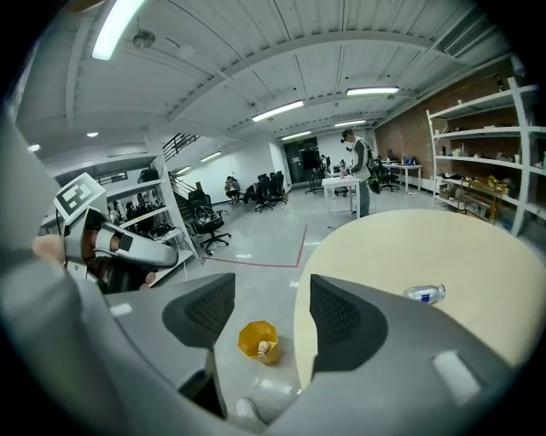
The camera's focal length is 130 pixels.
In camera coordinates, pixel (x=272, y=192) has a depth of 14.7 feet.
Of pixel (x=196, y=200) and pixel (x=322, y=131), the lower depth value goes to pixel (x=196, y=200).
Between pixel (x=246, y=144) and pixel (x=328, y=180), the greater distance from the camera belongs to pixel (x=246, y=144).
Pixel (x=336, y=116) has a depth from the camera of 13.5 feet.
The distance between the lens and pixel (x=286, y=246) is 6.2 feet.
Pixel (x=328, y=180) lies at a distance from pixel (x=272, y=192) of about 8.3 feet.
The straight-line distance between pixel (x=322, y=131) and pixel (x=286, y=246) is 18.9 feet.
